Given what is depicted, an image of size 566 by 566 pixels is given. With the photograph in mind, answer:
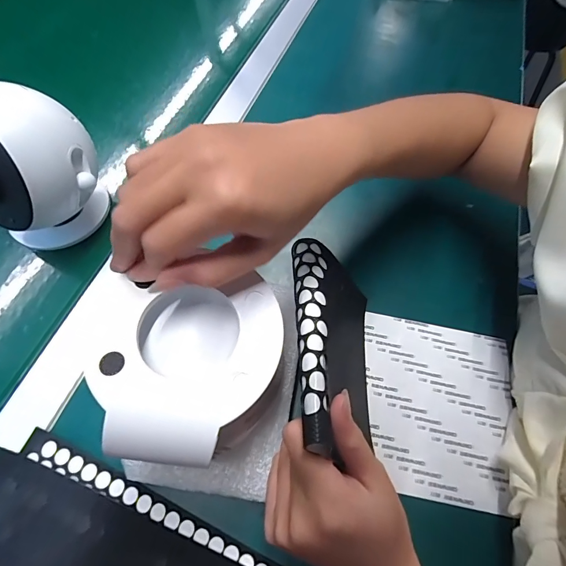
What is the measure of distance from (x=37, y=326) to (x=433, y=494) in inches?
13.69

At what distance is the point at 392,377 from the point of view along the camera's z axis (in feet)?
0.997

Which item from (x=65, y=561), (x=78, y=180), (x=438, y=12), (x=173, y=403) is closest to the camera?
(x=173, y=403)

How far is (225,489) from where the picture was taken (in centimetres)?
24.0

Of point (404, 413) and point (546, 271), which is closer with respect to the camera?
point (546, 271)

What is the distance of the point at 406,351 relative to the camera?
0.312 metres

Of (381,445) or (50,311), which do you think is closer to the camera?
(381,445)

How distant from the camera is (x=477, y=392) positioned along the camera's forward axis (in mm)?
301

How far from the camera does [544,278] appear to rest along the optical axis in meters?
0.219

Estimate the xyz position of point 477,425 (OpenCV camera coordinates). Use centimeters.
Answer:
(16.1, 11.4, 29.2)

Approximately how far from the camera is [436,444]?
0.938ft

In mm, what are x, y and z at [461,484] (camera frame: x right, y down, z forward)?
(137, 151, 276)

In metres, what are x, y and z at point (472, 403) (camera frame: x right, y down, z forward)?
(0.161, 0.099, 0.297)

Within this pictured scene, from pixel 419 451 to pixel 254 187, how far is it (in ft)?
0.827

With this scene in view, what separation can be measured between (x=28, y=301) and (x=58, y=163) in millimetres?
127

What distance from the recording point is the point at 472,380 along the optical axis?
0.304 metres

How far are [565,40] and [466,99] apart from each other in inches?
52.73

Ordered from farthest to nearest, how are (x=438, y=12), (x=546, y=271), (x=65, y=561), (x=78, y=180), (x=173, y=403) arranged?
(x=438, y=12) > (x=78, y=180) > (x=65, y=561) > (x=546, y=271) > (x=173, y=403)

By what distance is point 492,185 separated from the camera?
0.273 meters

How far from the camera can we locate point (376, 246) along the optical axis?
362 millimetres

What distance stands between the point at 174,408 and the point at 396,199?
313 millimetres

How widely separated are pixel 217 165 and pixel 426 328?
0.259 meters
